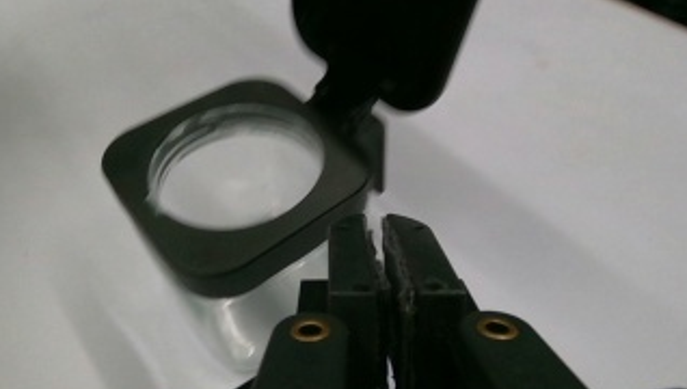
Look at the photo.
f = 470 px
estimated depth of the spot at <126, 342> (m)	0.20
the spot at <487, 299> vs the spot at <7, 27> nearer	spot at <487, 299>
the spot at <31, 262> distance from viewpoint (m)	0.22
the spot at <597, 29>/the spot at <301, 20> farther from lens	spot at <597, 29>
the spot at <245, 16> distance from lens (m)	0.37
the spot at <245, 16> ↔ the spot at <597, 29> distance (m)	0.27
